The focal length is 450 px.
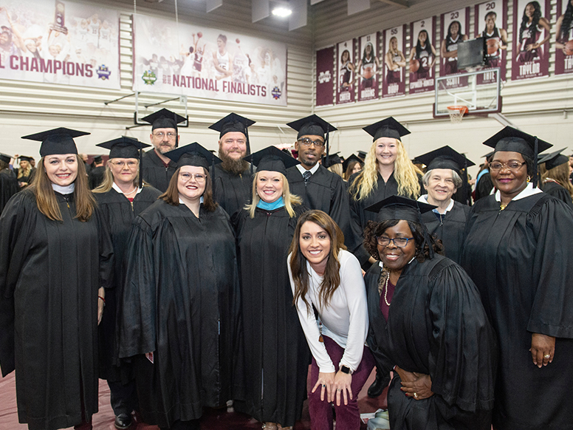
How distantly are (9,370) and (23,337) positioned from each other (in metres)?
0.33

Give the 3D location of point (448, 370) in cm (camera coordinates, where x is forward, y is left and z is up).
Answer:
(220, -80, -77)

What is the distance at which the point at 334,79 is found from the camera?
615 inches

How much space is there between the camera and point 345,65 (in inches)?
597

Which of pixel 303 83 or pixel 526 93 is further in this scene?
pixel 303 83

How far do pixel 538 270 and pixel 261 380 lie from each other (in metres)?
1.86

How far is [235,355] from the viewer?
318cm

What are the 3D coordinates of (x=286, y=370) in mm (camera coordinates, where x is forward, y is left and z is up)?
(3012, -3, -1048)

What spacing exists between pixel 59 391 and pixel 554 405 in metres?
2.88

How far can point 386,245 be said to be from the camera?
7.84 ft

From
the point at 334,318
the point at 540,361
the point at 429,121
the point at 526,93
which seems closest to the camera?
the point at 540,361

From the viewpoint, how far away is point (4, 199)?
9616 mm

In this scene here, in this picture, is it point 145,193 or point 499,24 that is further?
point 499,24

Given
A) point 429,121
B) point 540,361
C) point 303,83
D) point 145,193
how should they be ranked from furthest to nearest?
point 303,83 > point 429,121 > point 145,193 > point 540,361

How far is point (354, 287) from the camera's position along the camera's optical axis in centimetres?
261

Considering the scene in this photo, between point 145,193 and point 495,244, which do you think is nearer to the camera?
point 495,244

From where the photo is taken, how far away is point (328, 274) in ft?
8.77

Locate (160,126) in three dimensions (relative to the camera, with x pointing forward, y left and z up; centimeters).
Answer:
(455, 128, 90)

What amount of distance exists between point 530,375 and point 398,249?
964mm

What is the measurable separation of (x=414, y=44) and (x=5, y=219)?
1275 cm

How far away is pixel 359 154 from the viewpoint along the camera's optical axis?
8006mm

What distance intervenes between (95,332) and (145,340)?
41cm

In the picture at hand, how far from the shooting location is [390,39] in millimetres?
13664
